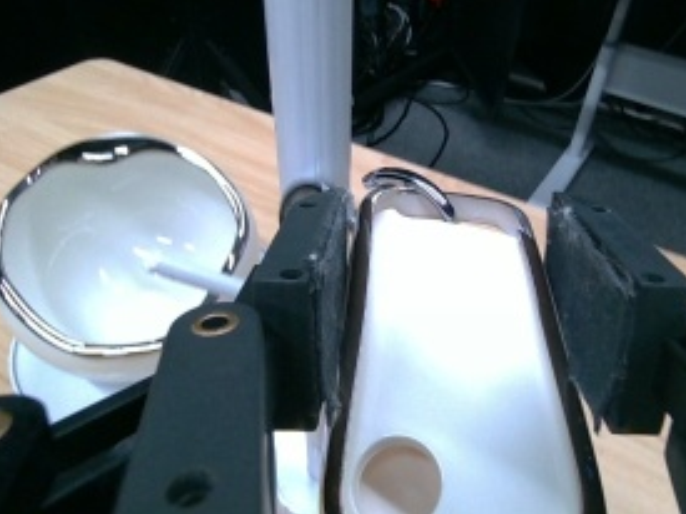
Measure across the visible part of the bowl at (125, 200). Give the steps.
True size ≈ 12.6 cm
Edge pixels: (21, 343), (202, 157)
Size in the image = √((202 - 21)² + (343 - 157)²) = 260 px
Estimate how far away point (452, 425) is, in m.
0.08
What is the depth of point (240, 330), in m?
0.07
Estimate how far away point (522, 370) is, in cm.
8.6
